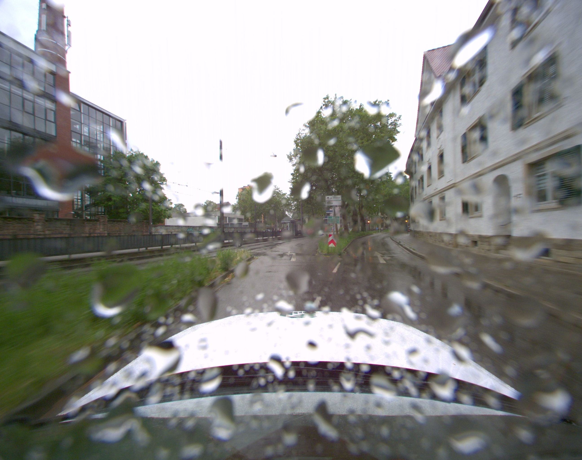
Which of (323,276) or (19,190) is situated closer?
(323,276)

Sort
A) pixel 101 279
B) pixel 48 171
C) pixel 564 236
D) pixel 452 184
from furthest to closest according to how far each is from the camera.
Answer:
pixel 48 171
pixel 452 184
pixel 564 236
pixel 101 279

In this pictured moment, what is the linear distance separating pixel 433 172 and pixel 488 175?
819 centimetres

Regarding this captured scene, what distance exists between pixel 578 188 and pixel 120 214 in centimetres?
4146

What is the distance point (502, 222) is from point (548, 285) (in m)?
5.86

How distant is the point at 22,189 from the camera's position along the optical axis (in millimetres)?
23272

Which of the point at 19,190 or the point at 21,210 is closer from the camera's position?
the point at 21,210

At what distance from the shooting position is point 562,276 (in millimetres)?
5423

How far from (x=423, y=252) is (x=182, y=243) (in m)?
14.8

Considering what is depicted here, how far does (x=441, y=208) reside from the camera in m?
15.7

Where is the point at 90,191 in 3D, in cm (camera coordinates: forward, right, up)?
(2676, -2511, 451)

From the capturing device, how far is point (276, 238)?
29824 millimetres

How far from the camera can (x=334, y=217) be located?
746 inches

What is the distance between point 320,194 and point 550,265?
46.4ft

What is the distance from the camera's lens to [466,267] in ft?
24.0

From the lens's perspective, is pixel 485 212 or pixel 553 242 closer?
pixel 553 242

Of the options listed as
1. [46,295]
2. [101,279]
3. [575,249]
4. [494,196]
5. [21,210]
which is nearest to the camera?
[46,295]

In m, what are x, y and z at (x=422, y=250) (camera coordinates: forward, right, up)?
(12.68, 7.39, -1.26)

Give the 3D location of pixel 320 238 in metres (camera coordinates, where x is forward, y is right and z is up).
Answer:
(13.73, 1.60, -0.60)

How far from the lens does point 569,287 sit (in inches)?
183

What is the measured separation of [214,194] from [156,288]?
1627 centimetres

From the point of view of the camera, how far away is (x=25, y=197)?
1923 cm

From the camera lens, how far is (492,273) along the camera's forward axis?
6251mm
